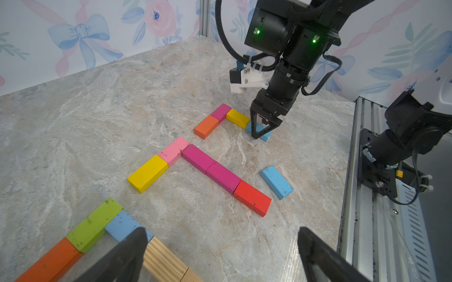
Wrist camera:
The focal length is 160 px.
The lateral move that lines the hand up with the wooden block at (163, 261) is 7.4 centimetres to the left.
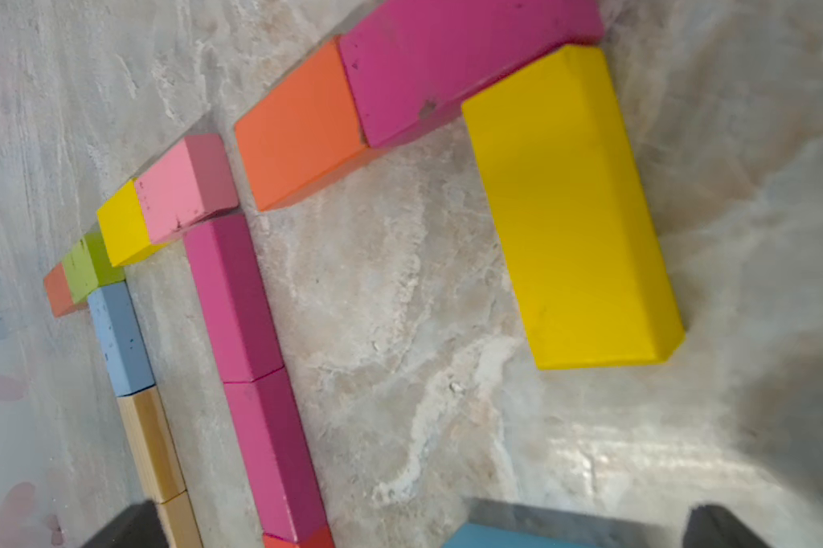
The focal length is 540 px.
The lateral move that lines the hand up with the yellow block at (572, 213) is 2.7 centimetres to the right.
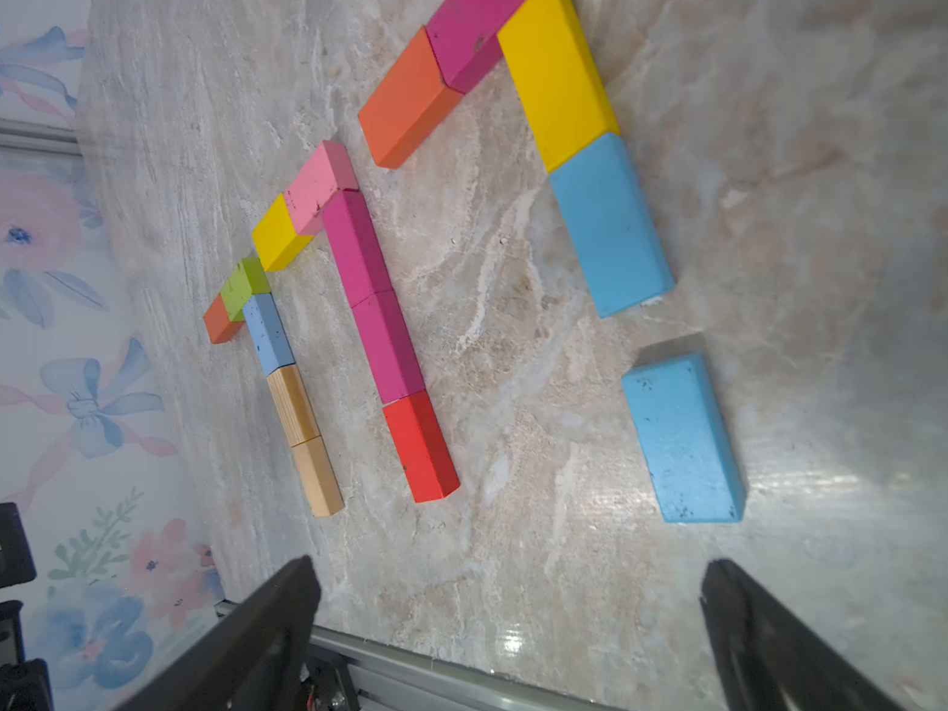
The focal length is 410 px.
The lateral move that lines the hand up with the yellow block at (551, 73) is 1.1 centimetres to the right.
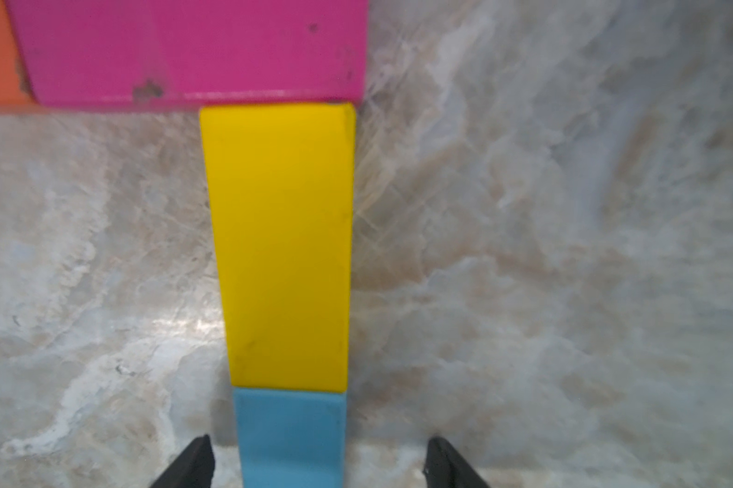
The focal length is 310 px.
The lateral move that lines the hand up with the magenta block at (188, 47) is 2.5 centimetres to the left.
